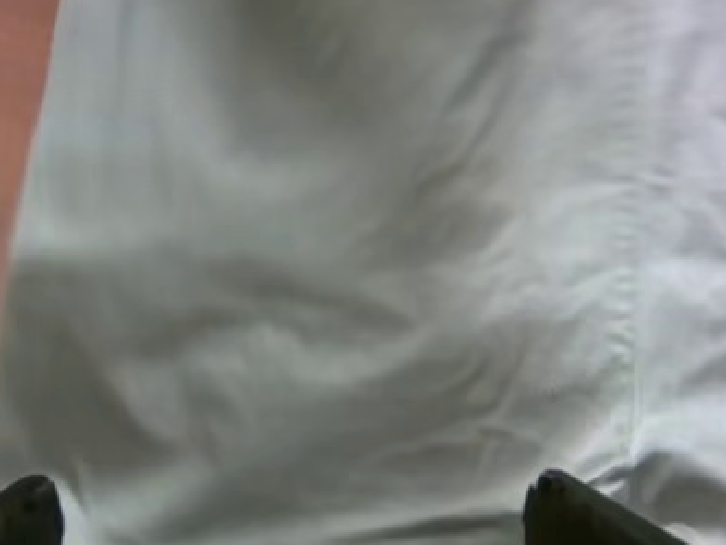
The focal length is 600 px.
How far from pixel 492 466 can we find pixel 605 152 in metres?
0.158

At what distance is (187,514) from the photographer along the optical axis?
27.8 cm

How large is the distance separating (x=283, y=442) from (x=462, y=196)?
143 millimetres

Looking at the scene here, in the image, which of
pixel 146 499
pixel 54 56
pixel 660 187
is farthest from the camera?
pixel 660 187

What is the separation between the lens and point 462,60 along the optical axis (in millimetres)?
279

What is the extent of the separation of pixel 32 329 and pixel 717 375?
330 millimetres

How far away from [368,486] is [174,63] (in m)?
0.216

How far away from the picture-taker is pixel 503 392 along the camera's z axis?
0.972 feet

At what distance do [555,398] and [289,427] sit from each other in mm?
129

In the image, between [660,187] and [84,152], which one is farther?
[660,187]

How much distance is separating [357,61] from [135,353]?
0.546ft

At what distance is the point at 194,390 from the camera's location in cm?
27.3

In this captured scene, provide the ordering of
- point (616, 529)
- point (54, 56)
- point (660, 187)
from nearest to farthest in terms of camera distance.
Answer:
point (616, 529)
point (54, 56)
point (660, 187)

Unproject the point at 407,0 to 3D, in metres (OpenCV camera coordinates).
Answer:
(0.019, -0.120, 0.273)

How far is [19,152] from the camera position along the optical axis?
9.92 inches

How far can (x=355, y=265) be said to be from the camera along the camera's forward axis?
280 mm

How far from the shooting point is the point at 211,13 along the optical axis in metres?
0.260

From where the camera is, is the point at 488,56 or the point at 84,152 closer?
the point at 84,152

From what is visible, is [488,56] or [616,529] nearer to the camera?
[616,529]

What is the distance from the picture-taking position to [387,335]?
0.285 metres

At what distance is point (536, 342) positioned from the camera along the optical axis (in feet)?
0.973

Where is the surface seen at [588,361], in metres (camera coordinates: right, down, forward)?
(0.107, 0.043, 0.301)

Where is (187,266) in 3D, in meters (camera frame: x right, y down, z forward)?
(-0.081, -0.002, 0.268)
